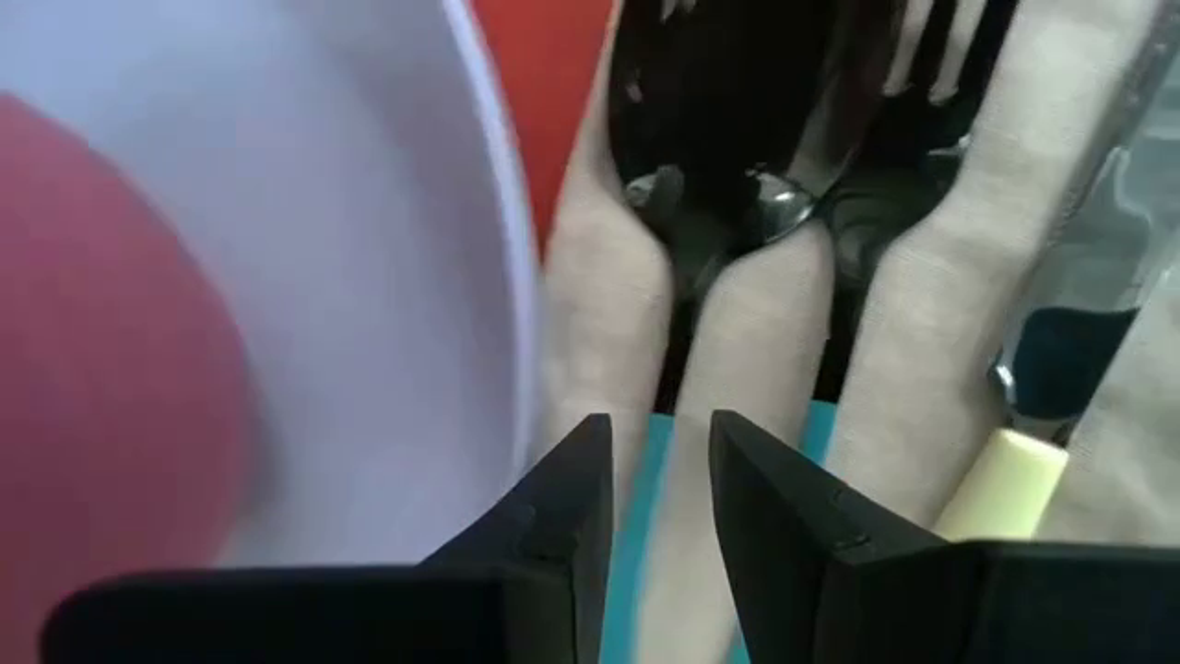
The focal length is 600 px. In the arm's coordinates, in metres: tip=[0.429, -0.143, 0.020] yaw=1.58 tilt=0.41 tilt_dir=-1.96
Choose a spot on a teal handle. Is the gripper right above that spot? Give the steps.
Teal handle: at (640, 535)
Going straight down, the gripper lands at: (673, 416)
Error right in the image ~ -0.006 m
Error up in the image ~ -0.028 m
Image right, in the arm's axes = (cos(yaw), sin(yaw)) = (cos(1.58), sin(1.58)) = (-0.009, 1.000)
Image up, in the arm's axes = (-sin(yaw), cos(yaw)) = (-1.000, -0.009)
Move = error right * image right + error up * image up = -0.006 * (-0.009, 1.000) + (-0.028) * (-1.000, -0.009) = (0.028, -0.006) m
New position = tip + move = (0.429, -0.143) + (0.028, -0.006) = (0.457, -0.149) m
Distance to move = sqrt(0.028**2 + (-0.006)**2) = 0.029 m
Lined up (within 0.02 m)? 0.029 >= 0.02, so no
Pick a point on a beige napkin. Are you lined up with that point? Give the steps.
Beige napkin: at (590, 277)
Going straight down, the gripper lands at: (673, 416)
Error right in the image ~ -0.016 m
Error up in the image ~ 0.027 m
Image right, in the arm's axes = (cos(yaw), sin(yaw)) = (cos(1.58), sin(1.58)) = (-0.009, 1.000)
Image up, in the arm's axes = (-sin(yaw), cos(yaw)) = (-1.000, -0.009)
Move = error right * image right + error up * image up = -0.016 * (-0.009, 1.000) + 0.027 * (-1.000, -0.009) = (-0.027, -0.016) m
New position = tip + move = (0.429, -0.143) + (-0.027, -0.016) = (0.402, -0.159) m
Distance to move = sqrt((-0.027)**2 + (-0.016)**2) = 0.031 m
Lined up (within 0.02 m)? 0.031 >= 0.02, so no
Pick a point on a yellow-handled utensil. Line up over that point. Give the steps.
Yellow-handled utensil: at (1005, 484)
Going straight down, the gripper lands at: (673, 416)
Error right in the image ~ 0.057 m
Error up in the image ~ -0.005 m
Image right, in the arm's axes = (cos(yaw), sin(yaw)) = (cos(1.58), sin(1.58)) = (-0.009, 1.000)
Image up, in the arm's axes = (-sin(yaw), cos(yaw)) = (-1.000, -0.009)
Move = error right * image right + error up * image up = 0.057 * (-0.009, 1.000) + (-0.005) * (-1.000, -0.009) = (0.004, 0.057) m
New position = tip + move = (0.429, -0.143) + (0.004, 0.057) = (0.433, -0.086) m
Distance to move = sqrt(0.004**2 + 0.057**2) = 0.057 m
Lined up already (within 0.02 m)? 0.057 >= 0.02, so no
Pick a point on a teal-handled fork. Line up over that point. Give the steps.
Teal-handled fork: at (885, 185)
Going straight down, the gripper lands at: (673, 416)
Error right in the image ~ 0.034 m
Error up in the image ~ 0.044 m
Image right, in the arm's axes = (cos(yaw), sin(yaw)) = (cos(1.58), sin(1.58)) = (-0.009, 1.000)
Image up, in the arm's axes = (-sin(yaw), cos(yaw)) = (-1.000, -0.009)
Move = error right * image right + error up * image up = 0.034 * (-0.009, 1.000) + 0.044 * (-1.000, -0.009) = (-0.044, 0.034) m
New position = tip + move = (0.429, -0.143) + (-0.044, 0.034) = (0.385, -0.109) m
Distance to move = sqrt((-0.044)**2 + 0.034**2) = 0.056 m
Lined up already (within 0.02 m)? 0.056 >= 0.02, so no
